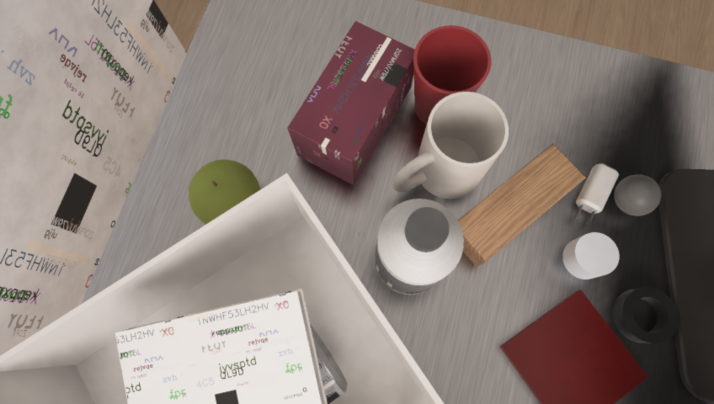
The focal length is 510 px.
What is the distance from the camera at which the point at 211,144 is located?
53.1 cm

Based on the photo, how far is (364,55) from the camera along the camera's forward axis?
1.556 ft

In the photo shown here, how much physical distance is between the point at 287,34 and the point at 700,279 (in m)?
0.484

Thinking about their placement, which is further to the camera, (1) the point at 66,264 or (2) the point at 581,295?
(1) the point at 66,264

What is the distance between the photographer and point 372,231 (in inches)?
19.89

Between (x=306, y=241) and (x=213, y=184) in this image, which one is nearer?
(x=213, y=184)

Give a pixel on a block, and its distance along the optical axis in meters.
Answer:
(517, 204), 0.470 meters

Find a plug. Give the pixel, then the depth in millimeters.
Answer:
(596, 190), 492 millimeters

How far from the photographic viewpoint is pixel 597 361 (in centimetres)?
46.3

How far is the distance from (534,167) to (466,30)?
141mm

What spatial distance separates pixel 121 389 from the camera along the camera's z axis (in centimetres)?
46.7

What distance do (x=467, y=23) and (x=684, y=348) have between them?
1.271ft

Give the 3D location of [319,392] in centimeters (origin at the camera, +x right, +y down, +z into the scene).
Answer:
(-2.6, 13.2, 35.2)

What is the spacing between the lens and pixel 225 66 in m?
0.555

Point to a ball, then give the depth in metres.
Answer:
(637,194), 0.473 metres

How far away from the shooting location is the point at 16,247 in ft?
2.031

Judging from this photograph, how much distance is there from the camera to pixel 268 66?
554mm

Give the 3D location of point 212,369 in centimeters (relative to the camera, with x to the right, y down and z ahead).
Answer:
(-9.8, 11.4, 34.7)

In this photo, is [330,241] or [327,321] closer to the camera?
[330,241]

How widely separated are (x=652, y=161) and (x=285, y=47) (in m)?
0.403

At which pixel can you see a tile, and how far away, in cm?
(573,356), 46.5 cm
